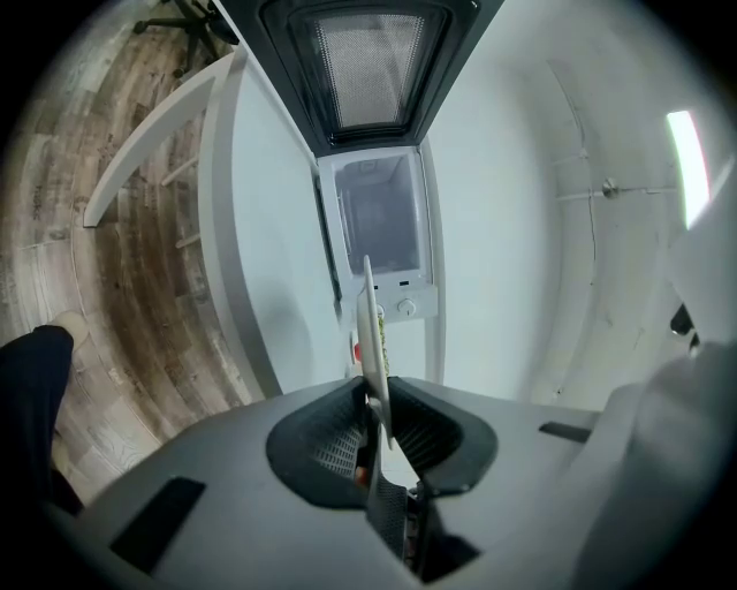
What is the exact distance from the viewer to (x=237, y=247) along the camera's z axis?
0.375 feet

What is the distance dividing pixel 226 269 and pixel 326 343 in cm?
22.3

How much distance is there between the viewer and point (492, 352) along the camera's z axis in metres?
1.653

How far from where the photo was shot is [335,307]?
0.436 meters

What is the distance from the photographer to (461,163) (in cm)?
114.9

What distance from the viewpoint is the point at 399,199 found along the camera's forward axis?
1.937 feet

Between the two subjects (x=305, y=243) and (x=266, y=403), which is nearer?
(x=266, y=403)

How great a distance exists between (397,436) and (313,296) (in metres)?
0.239

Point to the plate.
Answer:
(373,334)

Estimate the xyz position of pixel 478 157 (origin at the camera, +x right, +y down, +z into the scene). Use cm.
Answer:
(92.9, -118.6, 112.9)

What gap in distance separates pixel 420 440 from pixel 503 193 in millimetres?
1911

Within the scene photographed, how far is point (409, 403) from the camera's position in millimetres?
81

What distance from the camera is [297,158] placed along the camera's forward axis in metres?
0.256

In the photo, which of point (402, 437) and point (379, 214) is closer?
point (402, 437)

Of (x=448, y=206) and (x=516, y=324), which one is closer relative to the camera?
(x=448, y=206)

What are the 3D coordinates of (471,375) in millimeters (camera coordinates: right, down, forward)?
(1152, 924, 1727)

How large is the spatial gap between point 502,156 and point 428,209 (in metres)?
1.689

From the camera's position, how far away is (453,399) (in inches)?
2.81
